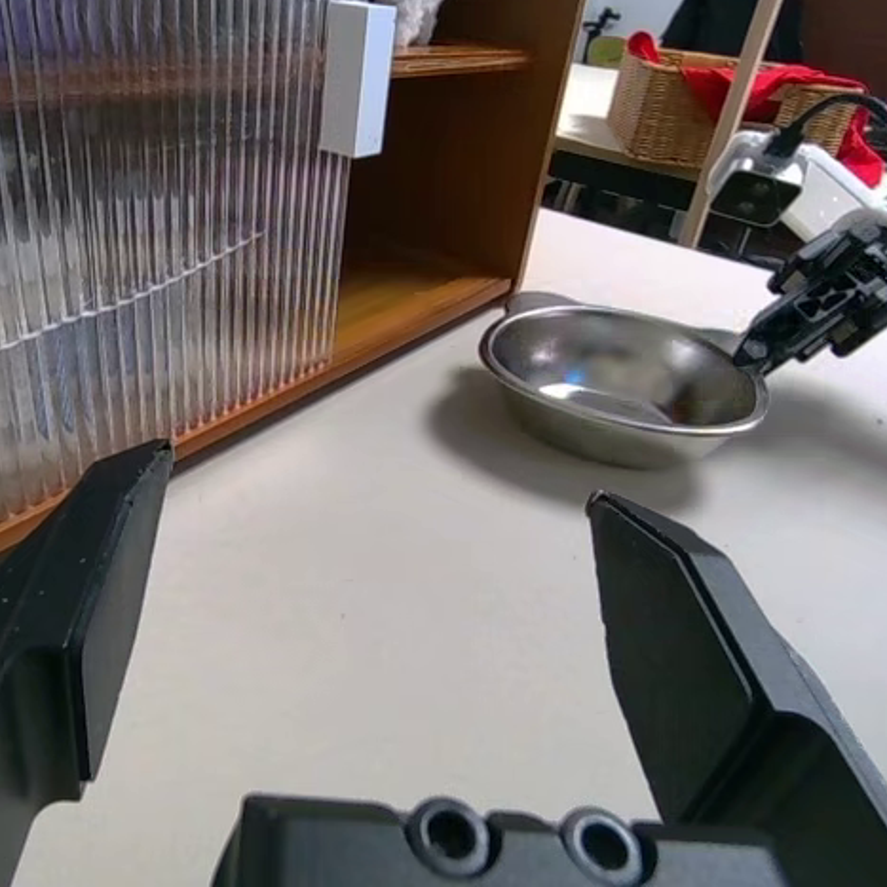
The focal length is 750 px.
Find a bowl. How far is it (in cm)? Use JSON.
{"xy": [623, 388], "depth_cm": 43.5}
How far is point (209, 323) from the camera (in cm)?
31.6
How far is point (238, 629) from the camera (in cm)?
25.9
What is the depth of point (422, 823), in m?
0.06
